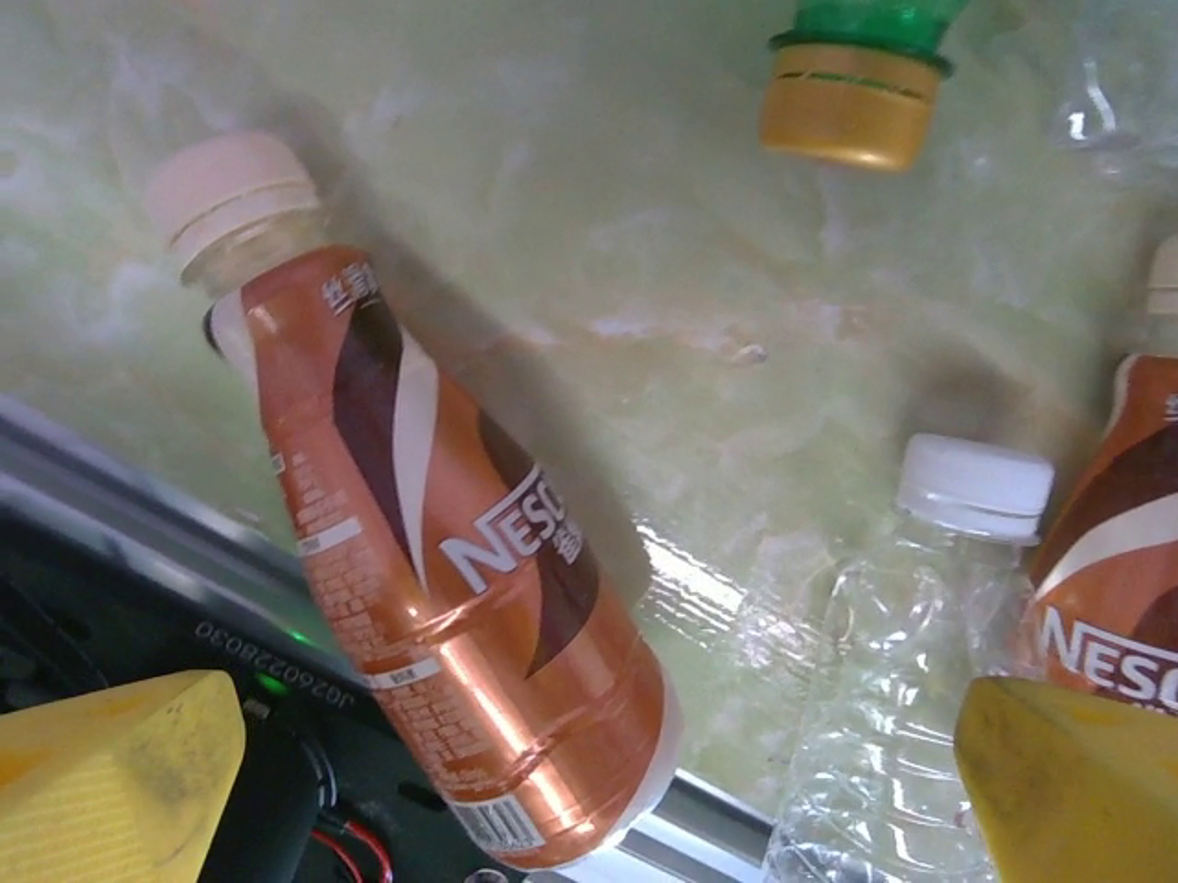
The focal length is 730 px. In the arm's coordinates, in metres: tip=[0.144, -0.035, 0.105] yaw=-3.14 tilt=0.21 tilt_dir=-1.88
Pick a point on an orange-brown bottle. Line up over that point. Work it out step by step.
Orange-brown bottle: at (451, 552)
Where the gripper would land: (576, 442)
Gap right in the picture: about -0.026 m
Gap up in the picture: about -0.006 m
Picture right, in the arm's axes = (cos(yaw), sin(yaw)) = (cos(-3.14), sin(-3.14)) = (-1.000, -0.002)
Picture up, in the arm's axes = (-sin(yaw), cos(yaw)) = (0.002, -1.000)
Move = gap right * picture right + gap up * picture up = -0.026 * (-1.000, -0.002) + (-0.006) * (0.002, -1.000) = (0.026, 0.006) m
New position = tip + move = (0.144, -0.035) + (0.026, 0.006) = (0.170, -0.029) m
Length of the move = sqrt(0.026^2 + 0.006^2) = 0.027 m
Lined up before moving (within 0.02 m)? 0.027 >= 0.02, so no
